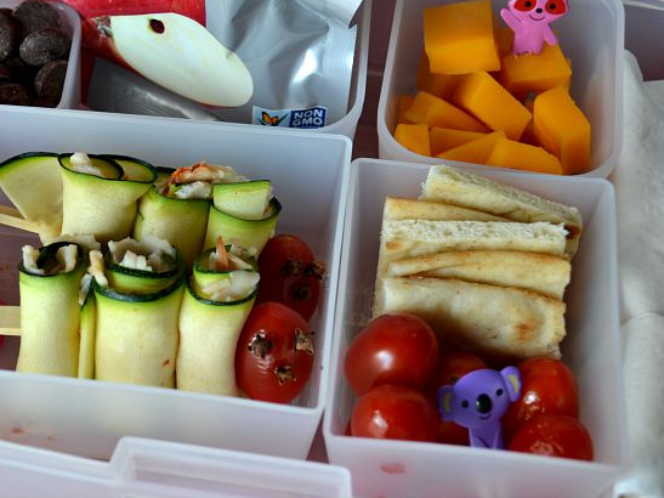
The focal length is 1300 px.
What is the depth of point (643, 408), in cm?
37.3
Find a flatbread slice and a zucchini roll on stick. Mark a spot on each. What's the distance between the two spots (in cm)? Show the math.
Flatbread slice: pixel (477, 316), depth: about 38.8 cm
Zucchini roll on stick: pixel (215, 318), depth: about 37.5 cm
Difference in the image plane: about 7.8 cm
Depth difference = 38.8 - 37.5 = 1.3 cm
Straight-line distance = sqrt(difference in the image plane^2 + depth difference^2) = sqrt(7.8^2 + 1.3^2) = 7.9 cm
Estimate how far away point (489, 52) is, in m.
0.441
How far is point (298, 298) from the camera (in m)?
0.407
